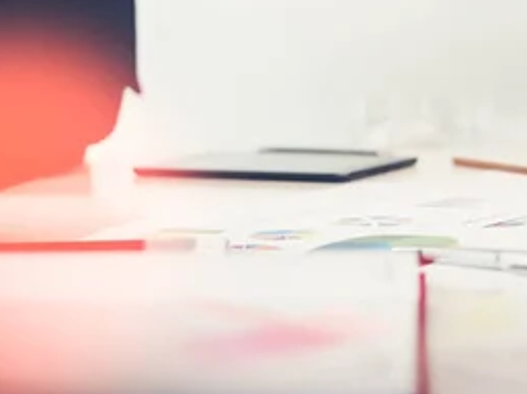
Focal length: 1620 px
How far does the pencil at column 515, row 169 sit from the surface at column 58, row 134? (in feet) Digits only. 1.3
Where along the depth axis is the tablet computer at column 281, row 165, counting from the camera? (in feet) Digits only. 4.2
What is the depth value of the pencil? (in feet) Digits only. 4.2
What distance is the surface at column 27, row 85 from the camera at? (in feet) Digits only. 4.6
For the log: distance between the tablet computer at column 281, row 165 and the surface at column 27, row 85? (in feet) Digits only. 0.9
